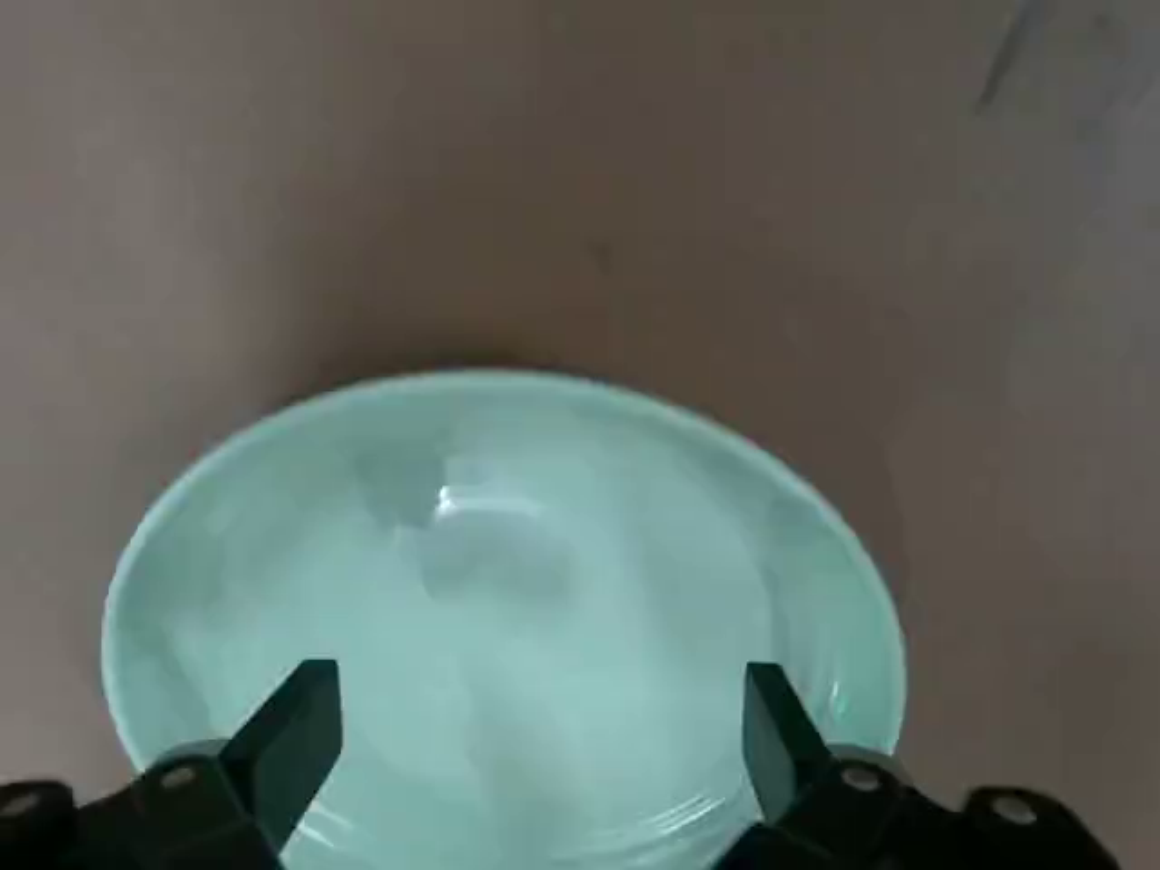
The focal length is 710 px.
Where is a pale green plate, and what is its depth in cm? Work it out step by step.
Pixel: (541, 570)
Edge pixels: (106, 620), (896, 620)
Apparent size = 896 − 106 = 790 px
Real size ≈ 18.1 cm
Distance = focal length × real size ÷ apparent size = 710 × 18.1 ÷ 790 = 16.3 cm
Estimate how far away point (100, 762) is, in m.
0.22
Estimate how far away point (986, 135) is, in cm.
13.7
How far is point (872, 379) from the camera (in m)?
0.16
